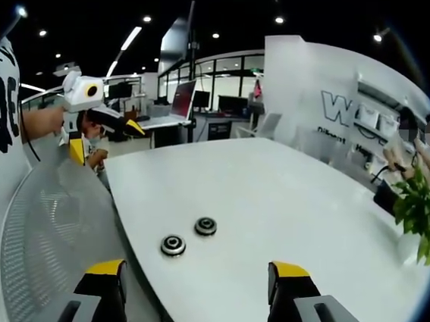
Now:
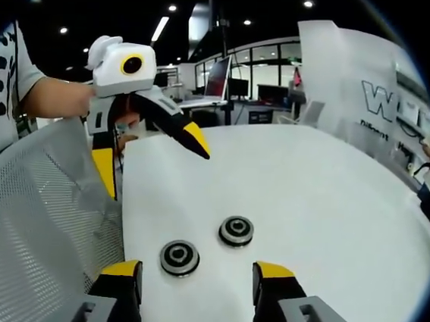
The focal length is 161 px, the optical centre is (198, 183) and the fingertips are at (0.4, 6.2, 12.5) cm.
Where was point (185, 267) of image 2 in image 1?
[177, 249]
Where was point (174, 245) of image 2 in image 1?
[169, 237]
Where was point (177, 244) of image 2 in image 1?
[170, 236]
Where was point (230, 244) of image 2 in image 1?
[202, 234]
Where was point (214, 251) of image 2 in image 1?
[193, 239]
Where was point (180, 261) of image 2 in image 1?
[174, 246]
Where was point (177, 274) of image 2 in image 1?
[173, 255]
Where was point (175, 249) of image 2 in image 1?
[170, 239]
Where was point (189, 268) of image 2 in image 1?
[180, 250]
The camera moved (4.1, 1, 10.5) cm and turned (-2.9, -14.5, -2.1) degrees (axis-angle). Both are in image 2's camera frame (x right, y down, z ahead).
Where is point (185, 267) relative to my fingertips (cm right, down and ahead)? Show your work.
Match in image 1: (177, 249)
Lens distortion: large, but it has little effect on this depth
With the camera's turn undone = (177, 249) rotated by (2.9, 14.5, 2.1) degrees = (216, 239)
Disparity in x = 216 − 185 = 31 px
Pixels from centre = 216 − 198 = 18 px
Depth = (focal length × move right − pixels from centre × move ahead) / disparity = (161 × 4.1 − 18 × 10.5) / 31 = (660.1 − 189) / 31 = 471.1 / 31 = 15.2 cm
Right of the camera ≈ -1.4 cm
Down from the camera ≈ 8.8 cm
From the fingertips = (right, down, depth) − fingertips = (-1.4, 8.8, 15.2) − (0.4, 6.2, 12.5) = (-1.8, 2.6, 2.7) cm
Between the fingers? no
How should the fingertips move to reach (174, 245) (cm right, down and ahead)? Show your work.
Match in image 1: (169, 237)
Lens distortion: small
With the camera's turn undone = (169, 237) rotated by (2.9, 14.5, 2.1) degrees = (208, 227)
Disparity in x = 208 − 174 = 34 px
Pixels from centre = 208 − 198 = 10 px
Depth = (focal length × move right − pixels from centre × move ahead) / disparity = (161 × 4.1 − 10 × 10.5) / 34 = (660.1 − 105) / 34 = 555.1 / 34 = 16.3 cm
Right of the camera ≈ -2.5 cm
Down from the camera ≈ 6.6 cm
From the fingertips = (right, down, depth) − fingertips = (-2.5, 6.6, 16.3) − (0.4, 6.2, 12.5) = (-2.9, 0.4, 3.8) cm
Between the fingers? no
